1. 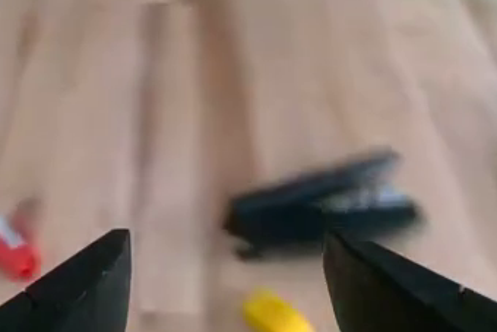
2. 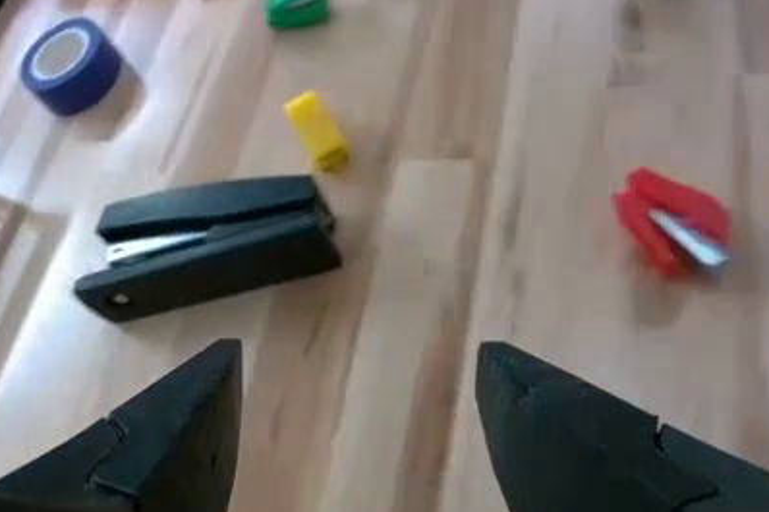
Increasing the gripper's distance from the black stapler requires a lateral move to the right.
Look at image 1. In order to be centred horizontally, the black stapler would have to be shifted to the left.
